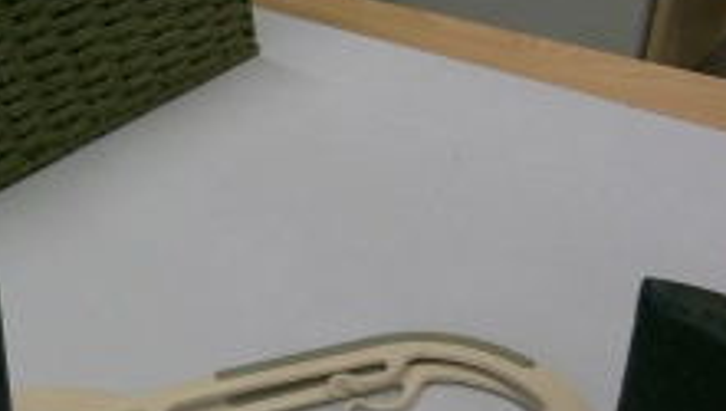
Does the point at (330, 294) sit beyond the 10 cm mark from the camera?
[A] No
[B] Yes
B
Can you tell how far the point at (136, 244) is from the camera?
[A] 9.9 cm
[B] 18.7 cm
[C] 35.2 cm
C
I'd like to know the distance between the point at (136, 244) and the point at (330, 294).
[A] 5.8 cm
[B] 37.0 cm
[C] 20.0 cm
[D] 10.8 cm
D
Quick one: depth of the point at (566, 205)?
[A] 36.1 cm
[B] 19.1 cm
A
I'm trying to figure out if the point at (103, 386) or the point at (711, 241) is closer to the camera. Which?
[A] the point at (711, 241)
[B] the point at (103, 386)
B
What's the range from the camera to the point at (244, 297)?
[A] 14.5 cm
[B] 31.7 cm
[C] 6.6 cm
B
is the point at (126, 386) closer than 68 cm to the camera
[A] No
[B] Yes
B
